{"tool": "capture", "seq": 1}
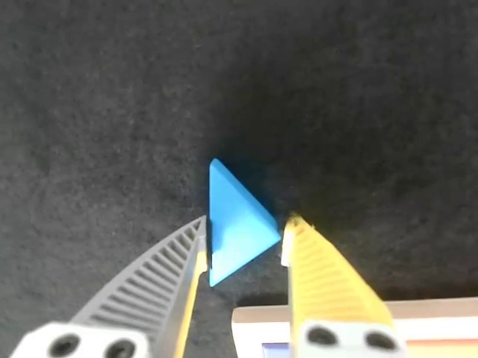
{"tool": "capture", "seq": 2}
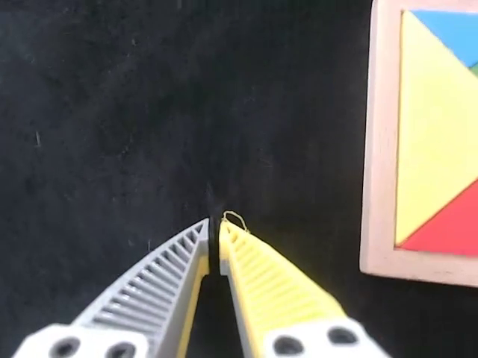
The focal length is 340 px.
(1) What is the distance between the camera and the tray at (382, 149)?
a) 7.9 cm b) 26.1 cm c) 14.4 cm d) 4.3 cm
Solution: c
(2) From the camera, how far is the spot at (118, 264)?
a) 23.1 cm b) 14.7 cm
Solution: b
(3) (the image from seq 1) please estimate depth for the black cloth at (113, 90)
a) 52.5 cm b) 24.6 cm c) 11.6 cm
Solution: c
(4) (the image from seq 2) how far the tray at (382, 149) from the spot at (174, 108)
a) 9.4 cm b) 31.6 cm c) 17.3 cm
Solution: a
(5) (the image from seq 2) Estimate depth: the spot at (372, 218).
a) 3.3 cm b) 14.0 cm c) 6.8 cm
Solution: b
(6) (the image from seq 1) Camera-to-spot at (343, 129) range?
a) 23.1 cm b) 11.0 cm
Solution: b
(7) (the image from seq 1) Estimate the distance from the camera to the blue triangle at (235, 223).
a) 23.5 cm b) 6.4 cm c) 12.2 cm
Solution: c
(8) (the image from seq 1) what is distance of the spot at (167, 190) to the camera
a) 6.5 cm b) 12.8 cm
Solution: b
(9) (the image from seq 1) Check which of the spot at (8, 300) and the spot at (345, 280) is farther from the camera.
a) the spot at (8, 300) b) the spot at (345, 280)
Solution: a
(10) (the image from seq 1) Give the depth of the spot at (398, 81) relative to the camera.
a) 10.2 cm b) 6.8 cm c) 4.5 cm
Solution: a
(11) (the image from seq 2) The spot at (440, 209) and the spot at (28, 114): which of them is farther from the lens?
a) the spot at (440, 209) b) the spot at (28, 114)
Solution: b
